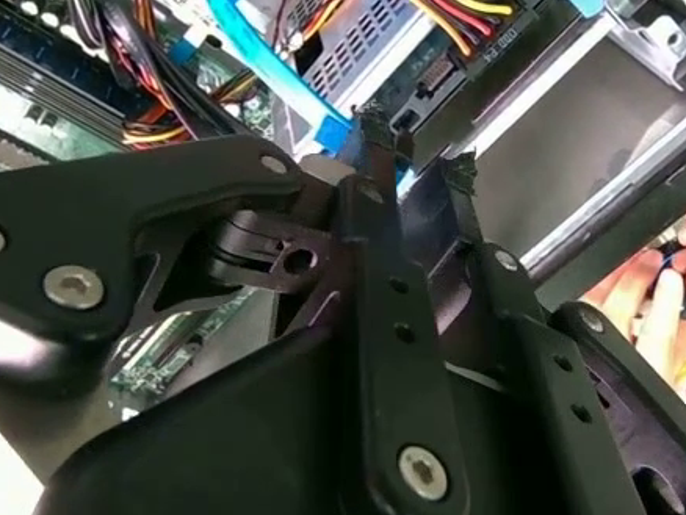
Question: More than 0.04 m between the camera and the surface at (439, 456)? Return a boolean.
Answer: true

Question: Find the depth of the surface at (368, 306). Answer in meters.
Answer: 0.085 m

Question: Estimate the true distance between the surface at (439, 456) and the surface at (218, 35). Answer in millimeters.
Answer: 276 mm

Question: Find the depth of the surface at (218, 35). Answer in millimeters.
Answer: 300 mm

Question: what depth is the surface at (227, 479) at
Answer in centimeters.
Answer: 6.3 cm

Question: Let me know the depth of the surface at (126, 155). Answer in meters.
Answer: 0.093 m

